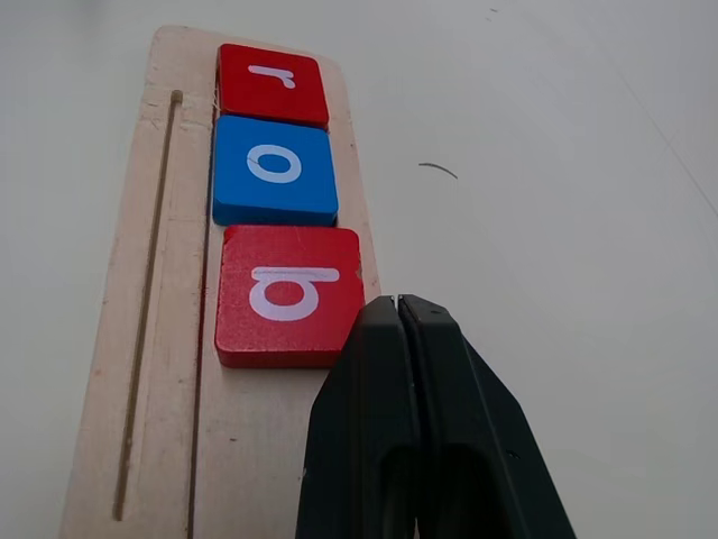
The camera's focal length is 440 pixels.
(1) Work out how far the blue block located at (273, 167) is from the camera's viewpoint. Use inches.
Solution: Around 4.1 inches
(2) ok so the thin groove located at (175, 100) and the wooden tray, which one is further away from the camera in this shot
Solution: The thin groove
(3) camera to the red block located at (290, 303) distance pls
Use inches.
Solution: Around 3.8 inches
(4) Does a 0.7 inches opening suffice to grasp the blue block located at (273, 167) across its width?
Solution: No
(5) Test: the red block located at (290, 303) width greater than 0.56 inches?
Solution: Yes
